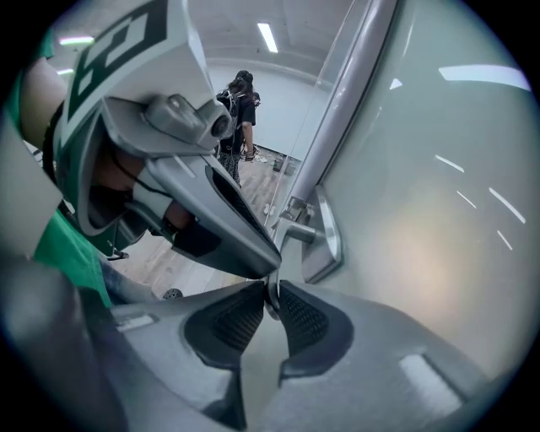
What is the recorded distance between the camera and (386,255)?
0.237 ft

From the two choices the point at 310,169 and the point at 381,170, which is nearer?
the point at 381,170

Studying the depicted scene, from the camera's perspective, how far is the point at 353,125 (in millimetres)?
151

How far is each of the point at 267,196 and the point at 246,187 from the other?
0.386 meters

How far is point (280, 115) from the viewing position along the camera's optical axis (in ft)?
11.204

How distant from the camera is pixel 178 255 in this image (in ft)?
3.120

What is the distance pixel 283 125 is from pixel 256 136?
976mm

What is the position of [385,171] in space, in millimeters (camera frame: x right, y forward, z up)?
(102, 90, 40)

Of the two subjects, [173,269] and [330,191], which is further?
[173,269]

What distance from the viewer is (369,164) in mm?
111

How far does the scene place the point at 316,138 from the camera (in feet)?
0.658

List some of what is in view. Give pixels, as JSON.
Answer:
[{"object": "door handle", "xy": [302, 234]}]

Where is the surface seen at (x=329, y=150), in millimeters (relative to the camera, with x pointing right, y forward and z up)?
(96, 190, 111)

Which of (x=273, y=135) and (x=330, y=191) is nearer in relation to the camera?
(x=330, y=191)

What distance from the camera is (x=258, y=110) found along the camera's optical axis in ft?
11.236

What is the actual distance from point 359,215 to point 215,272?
113.7 centimetres

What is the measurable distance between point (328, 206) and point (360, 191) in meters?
0.056

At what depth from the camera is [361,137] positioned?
131mm
